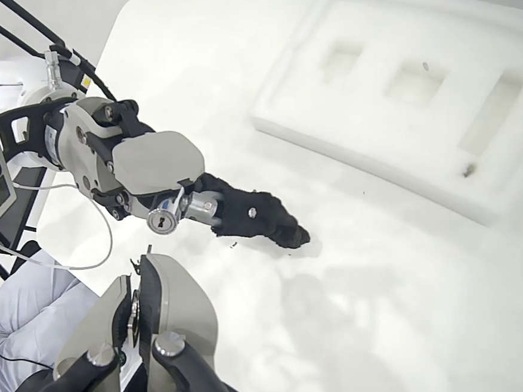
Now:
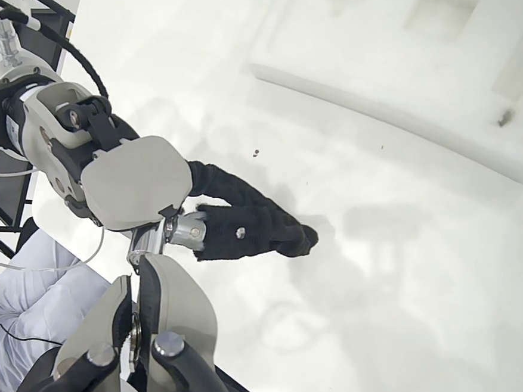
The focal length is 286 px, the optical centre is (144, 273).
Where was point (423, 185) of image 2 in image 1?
[399, 226]
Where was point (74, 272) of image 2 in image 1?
[70, 294]
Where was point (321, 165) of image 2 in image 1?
[311, 205]
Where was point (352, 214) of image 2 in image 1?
[338, 248]
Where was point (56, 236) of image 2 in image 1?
[57, 255]
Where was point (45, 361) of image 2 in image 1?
[31, 383]
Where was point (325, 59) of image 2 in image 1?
[316, 117]
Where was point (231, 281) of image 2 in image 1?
[227, 306]
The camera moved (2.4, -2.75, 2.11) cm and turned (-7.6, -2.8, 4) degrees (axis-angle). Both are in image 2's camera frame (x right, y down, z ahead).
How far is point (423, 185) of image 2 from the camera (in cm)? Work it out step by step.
Same point in image 1: (399, 226)
Lens distortion: too large to triangulate
Depth ≈ 26.9 cm
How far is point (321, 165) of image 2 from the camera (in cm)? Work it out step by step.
Same point in image 1: (311, 205)
Lens distortion: too large to triangulate
Depth ≈ 32.6 cm
